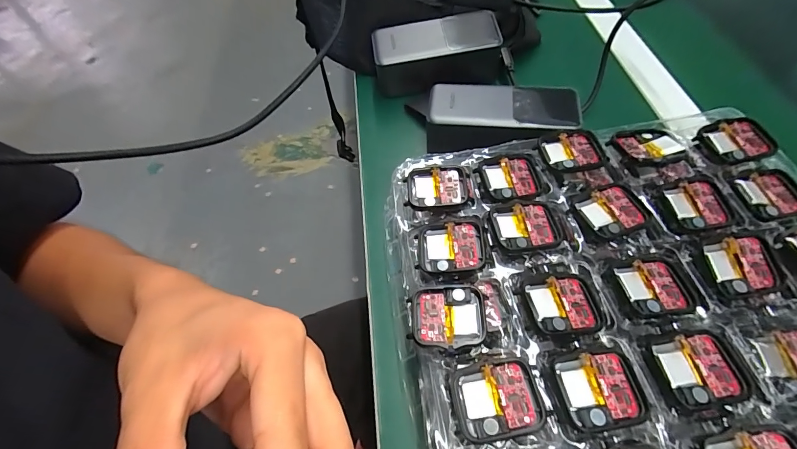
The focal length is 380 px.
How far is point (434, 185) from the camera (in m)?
0.277
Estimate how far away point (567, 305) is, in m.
0.221
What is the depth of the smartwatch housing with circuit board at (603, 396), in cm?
19.5
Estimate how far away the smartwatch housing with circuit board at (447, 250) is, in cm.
25.4
